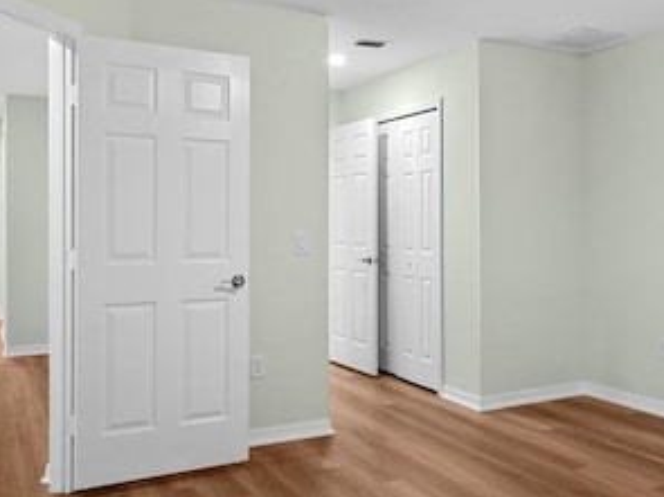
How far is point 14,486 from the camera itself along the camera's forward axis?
3449 millimetres

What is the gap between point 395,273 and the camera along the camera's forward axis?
577 centimetres

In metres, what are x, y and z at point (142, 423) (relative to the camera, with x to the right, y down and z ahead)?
(-0.91, 0.85, 3.49)

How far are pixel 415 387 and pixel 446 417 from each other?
839 millimetres

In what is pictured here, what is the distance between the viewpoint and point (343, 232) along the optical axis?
6136mm

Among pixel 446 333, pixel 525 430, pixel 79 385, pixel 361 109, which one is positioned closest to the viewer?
pixel 79 385

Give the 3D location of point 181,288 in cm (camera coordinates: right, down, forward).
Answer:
(-75, 20, 358)

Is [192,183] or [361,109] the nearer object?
[192,183]

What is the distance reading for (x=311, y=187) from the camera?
4153 millimetres

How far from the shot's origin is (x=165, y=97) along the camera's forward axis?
11.5ft

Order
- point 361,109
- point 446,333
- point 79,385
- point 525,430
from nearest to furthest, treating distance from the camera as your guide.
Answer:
point 79,385 < point 525,430 < point 446,333 < point 361,109

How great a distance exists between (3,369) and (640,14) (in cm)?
563

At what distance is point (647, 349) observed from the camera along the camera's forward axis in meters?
4.67

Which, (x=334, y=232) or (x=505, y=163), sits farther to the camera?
(x=334, y=232)

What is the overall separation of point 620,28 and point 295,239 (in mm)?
2492

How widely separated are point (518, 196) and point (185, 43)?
2.47 m

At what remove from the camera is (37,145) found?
7212mm

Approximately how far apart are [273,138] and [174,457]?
70.5 inches

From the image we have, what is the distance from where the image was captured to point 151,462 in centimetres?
351

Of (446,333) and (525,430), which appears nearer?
(525,430)

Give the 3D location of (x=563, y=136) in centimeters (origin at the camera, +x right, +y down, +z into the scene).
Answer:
(170, -83, 506)

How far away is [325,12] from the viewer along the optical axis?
13.4 feet

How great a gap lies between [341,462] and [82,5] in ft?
8.61
